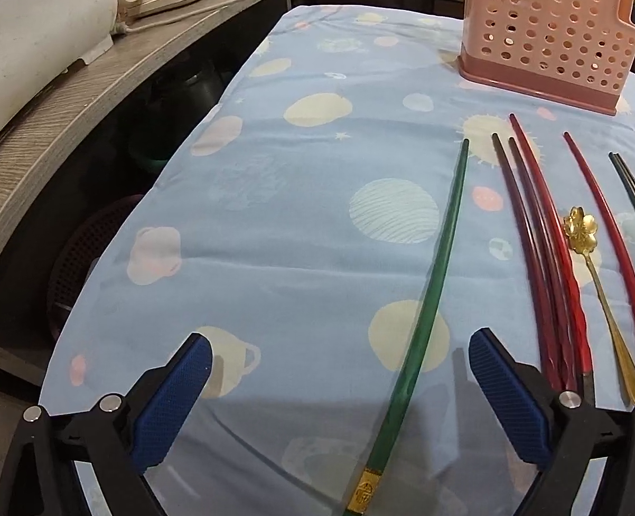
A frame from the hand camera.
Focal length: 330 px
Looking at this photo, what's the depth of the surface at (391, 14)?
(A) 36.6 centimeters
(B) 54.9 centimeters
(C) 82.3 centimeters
(A) 36.6 centimeters
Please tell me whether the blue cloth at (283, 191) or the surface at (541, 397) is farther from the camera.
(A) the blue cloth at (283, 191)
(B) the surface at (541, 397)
(A) the blue cloth at (283, 191)
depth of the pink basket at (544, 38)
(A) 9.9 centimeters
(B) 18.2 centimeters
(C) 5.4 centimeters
(B) 18.2 centimeters
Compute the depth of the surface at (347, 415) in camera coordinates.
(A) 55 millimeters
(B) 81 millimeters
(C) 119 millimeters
(C) 119 millimeters
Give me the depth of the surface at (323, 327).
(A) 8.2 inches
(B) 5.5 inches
(B) 5.5 inches
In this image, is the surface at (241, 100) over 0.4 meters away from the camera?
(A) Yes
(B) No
(B) No
